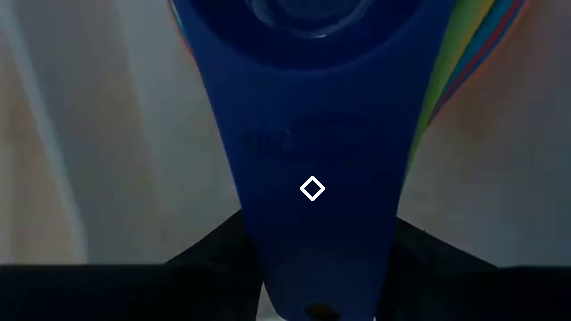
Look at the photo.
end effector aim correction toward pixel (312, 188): 5 mm to the left and 29 mm up
